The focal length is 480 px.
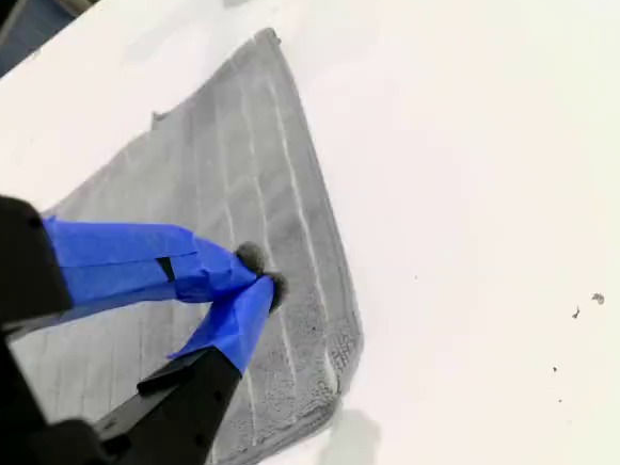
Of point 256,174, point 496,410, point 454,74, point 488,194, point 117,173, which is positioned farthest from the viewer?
point 117,173

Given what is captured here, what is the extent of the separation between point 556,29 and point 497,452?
0.578 ft

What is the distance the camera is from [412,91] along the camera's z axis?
0.801ft

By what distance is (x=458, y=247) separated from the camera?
0.20m

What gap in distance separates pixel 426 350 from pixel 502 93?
117mm

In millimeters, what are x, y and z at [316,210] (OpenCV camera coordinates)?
(3, -11, 244)

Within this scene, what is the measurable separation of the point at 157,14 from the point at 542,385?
1.514ft

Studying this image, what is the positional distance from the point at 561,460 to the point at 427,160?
127 millimetres

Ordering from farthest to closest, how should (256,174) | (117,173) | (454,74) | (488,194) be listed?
(117,173)
(256,174)
(454,74)
(488,194)

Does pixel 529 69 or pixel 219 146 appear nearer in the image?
pixel 529 69

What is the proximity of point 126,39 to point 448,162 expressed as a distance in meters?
0.40

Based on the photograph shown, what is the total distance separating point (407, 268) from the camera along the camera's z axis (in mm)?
204

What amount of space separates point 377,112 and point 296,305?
0.11 metres

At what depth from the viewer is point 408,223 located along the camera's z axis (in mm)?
212

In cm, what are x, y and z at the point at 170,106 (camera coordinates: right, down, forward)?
(-10.9, -9.9, 37.6)

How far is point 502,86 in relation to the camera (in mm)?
216

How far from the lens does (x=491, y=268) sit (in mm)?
184

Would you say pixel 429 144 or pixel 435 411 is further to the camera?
pixel 429 144

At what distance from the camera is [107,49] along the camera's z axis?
0.50 m

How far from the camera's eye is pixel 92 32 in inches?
21.60

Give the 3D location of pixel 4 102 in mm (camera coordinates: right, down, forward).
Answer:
(-400, -170, 628)

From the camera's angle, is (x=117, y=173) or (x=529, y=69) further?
(x=117, y=173)

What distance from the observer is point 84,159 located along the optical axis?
1.378ft
